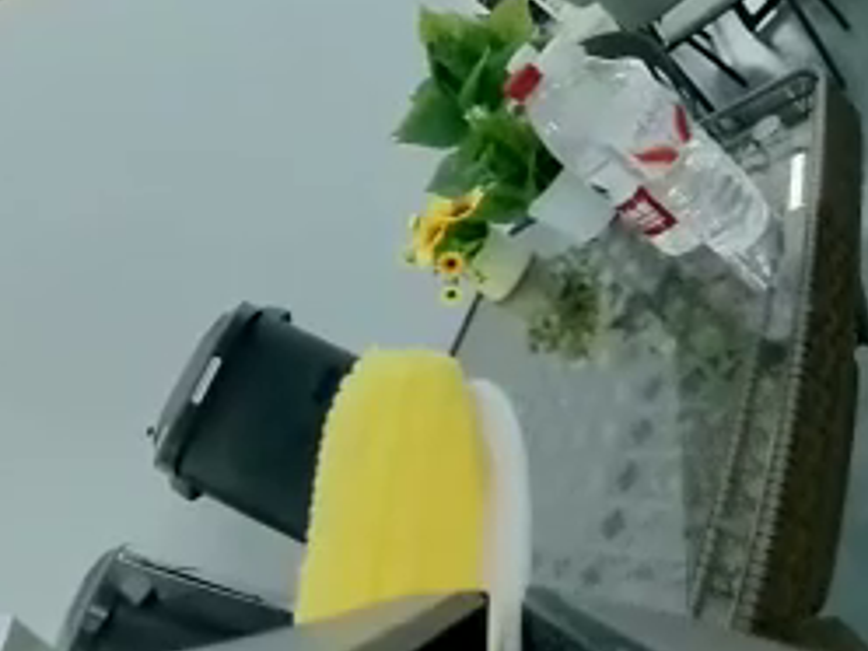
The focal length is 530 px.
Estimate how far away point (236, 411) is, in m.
1.30
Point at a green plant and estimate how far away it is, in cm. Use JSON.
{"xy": [460, 110], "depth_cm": 52.9}
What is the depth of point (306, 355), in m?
1.44
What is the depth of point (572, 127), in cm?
41.9
